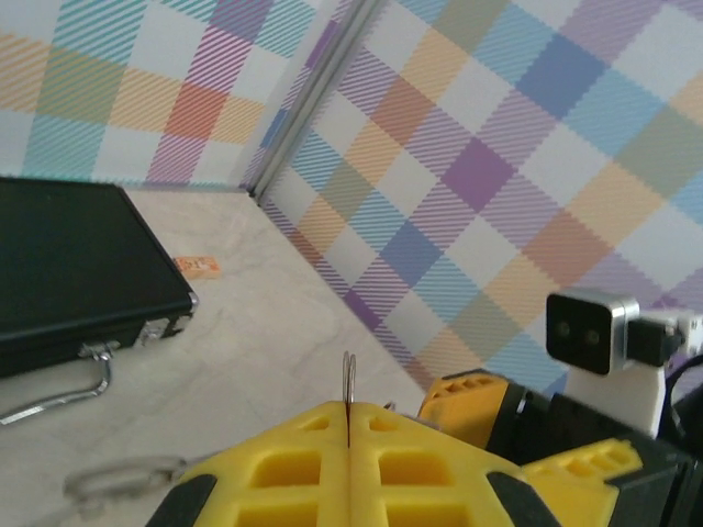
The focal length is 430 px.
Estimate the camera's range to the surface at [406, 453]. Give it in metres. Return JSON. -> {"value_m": 0.072}
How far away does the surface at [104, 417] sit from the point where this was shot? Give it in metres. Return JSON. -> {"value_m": 0.380}
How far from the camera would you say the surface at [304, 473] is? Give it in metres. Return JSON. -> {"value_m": 0.072}
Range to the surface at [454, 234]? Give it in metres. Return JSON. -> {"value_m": 0.724}
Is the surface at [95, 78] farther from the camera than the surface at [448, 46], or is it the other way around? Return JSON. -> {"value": "surface at [448, 46]"}
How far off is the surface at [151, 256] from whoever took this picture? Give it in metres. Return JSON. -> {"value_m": 0.467}
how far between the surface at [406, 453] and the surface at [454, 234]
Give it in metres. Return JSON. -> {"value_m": 0.680}
